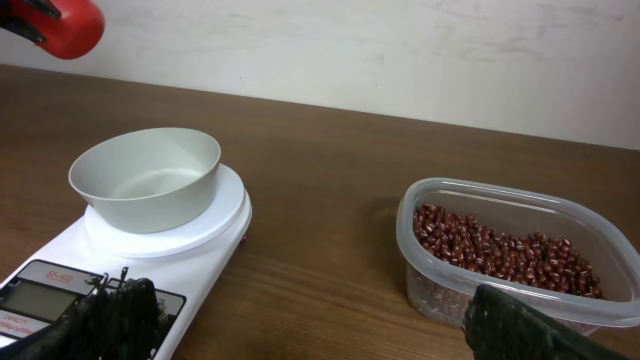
Input: Which way should I slide the picture under the crop box to centre the scale @ (178,256), right or left?
Options: left | right
Output: right
Input: For the scale @ (178,256) to come early in a sideways sweep across the picture, which side should the sweep start on, right or left?
Options: right | left
Output: left
